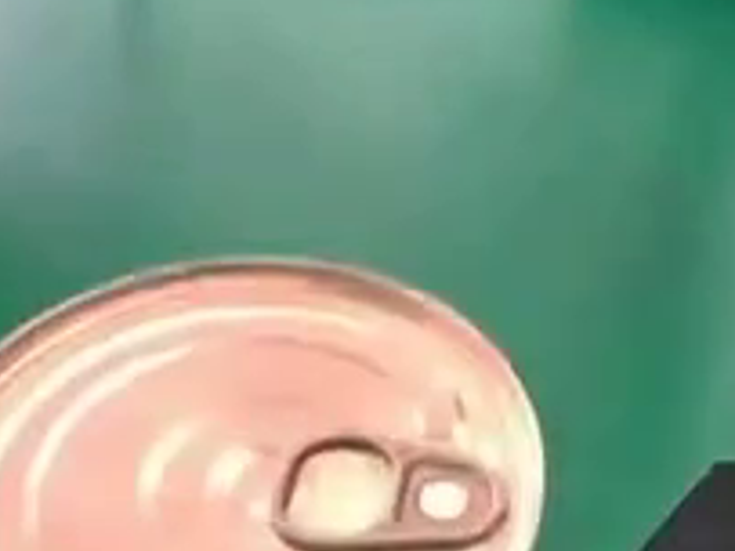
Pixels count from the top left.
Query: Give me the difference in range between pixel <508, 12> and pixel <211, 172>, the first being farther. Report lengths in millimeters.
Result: about 60 millimeters
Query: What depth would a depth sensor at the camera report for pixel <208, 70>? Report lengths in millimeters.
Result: about 328 millimeters
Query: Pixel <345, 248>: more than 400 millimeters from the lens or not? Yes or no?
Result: no
